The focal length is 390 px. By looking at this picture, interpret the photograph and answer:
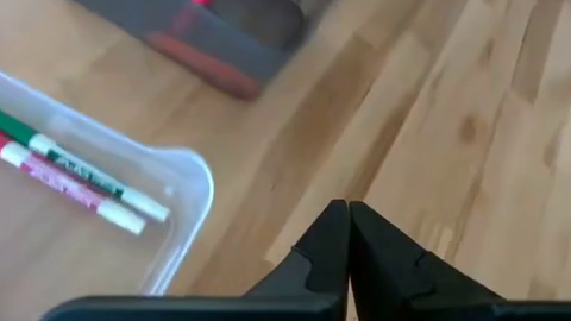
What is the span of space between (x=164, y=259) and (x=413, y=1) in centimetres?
36.5

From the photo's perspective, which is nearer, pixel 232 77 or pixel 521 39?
pixel 232 77

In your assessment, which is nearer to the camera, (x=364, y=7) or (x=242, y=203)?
(x=242, y=203)

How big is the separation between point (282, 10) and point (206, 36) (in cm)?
12.6

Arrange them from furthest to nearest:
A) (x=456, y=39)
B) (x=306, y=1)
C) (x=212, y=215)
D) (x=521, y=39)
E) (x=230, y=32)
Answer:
(x=521, y=39), (x=456, y=39), (x=306, y=1), (x=212, y=215), (x=230, y=32)

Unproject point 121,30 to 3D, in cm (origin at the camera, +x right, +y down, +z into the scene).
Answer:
(-12.2, -9.8, 29.6)

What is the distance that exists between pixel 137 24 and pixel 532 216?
397 millimetres

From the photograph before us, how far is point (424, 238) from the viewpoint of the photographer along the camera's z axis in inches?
12.69

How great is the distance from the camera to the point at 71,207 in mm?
247

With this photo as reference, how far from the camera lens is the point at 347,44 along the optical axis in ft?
1.197

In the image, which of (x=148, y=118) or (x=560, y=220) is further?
(x=560, y=220)

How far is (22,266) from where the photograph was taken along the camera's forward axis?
0.751ft

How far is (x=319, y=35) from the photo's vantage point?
1.171 feet

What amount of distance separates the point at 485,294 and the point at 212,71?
0.259m

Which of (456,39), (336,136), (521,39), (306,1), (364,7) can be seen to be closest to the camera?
(336,136)

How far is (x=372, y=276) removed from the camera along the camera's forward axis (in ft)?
0.255

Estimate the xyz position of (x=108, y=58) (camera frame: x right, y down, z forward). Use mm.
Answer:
(-127, -73, 287)

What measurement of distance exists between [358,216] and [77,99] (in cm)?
24.4

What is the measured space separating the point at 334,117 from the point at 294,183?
7.4 cm

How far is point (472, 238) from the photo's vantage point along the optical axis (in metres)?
0.338

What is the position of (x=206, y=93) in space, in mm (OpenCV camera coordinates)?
(-60, -52, 303)

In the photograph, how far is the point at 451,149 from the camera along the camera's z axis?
36.5cm

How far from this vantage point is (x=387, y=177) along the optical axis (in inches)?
13.00
